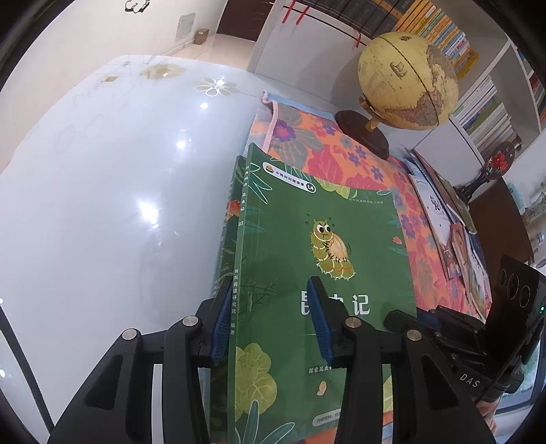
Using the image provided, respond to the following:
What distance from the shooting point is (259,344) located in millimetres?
103

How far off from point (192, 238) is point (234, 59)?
431 millimetres

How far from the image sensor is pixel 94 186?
0.145 m

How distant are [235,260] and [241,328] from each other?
0.127 feet

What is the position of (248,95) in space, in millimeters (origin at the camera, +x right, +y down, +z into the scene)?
(-36, -218, 297)

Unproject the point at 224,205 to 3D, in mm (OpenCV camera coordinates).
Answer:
(-42, -20, 186)

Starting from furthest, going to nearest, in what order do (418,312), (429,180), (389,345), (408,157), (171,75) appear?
1. (408,157)
2. (429,180)
3. (171,75)
4. (418,312)
5. (389,345)

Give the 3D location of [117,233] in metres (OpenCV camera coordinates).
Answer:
(-0.125, 0.004, 0.139)

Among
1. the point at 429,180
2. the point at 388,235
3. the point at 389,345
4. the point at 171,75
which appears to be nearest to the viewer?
the point at 389,345

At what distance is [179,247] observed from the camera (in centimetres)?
15.4

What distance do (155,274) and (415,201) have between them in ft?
1.352

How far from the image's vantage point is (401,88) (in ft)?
0.683

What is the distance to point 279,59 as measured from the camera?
329mm

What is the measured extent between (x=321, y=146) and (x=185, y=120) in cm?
18.2

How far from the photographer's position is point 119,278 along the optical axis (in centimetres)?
12.4

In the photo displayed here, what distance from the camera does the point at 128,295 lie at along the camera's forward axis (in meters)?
0.122

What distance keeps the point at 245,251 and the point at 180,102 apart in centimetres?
24.6

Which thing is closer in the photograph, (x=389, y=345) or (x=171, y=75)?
(x=389, y=345)

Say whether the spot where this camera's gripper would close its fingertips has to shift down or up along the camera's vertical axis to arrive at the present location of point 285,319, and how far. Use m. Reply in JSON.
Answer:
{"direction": "down", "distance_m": 0.020}

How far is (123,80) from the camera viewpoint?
224 mm

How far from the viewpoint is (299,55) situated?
31.6cm

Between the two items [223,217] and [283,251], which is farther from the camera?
[223,217]

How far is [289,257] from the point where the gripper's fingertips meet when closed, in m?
0.021

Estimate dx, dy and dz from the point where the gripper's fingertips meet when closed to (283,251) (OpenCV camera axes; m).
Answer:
(0.008, -0.019, 0.006)

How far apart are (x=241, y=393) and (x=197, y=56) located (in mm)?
549

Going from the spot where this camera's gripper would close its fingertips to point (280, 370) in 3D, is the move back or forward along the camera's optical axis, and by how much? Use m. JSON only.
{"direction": "back", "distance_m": 0.030}

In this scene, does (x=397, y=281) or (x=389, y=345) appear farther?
(x=397, y=281)
